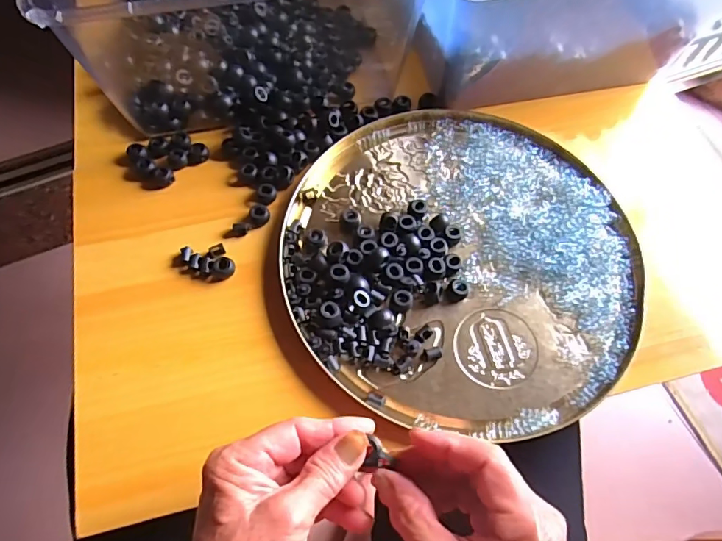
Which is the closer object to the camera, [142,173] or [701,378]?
[142,173]

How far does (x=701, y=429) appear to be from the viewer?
0.869 meters

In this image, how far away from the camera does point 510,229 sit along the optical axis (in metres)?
0.415

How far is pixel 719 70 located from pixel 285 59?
1184mm

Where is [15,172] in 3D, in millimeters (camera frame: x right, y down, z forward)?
(-735, -209, 1029)

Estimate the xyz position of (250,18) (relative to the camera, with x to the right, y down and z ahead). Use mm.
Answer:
(-108, -247, 474)

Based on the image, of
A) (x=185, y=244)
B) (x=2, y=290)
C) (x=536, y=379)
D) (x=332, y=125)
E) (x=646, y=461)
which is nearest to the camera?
(x=536, y=379)

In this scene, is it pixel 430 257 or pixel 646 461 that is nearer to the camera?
pixel 430 257

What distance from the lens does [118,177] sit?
17.06 inches

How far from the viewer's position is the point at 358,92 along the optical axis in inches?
19.12

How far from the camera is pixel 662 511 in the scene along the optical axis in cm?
83.1

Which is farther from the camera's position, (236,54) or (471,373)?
(236,54)

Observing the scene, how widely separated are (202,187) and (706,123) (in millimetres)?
1325

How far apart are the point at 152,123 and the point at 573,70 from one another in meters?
0.396

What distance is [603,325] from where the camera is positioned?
1.264ft

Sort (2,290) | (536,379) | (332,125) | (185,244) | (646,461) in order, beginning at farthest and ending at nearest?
(2,290) > (646,461) > (332,125) > (185,244) > (536,379)

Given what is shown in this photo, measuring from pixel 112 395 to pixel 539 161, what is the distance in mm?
410

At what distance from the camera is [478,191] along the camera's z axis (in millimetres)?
431

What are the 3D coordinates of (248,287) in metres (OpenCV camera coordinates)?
(-0.091, 0.013, 0.392)

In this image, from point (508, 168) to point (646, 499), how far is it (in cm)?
72.4

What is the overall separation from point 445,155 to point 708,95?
1177mm

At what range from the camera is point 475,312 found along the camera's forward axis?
39.2 centimetres

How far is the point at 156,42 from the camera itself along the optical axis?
0.447 metres
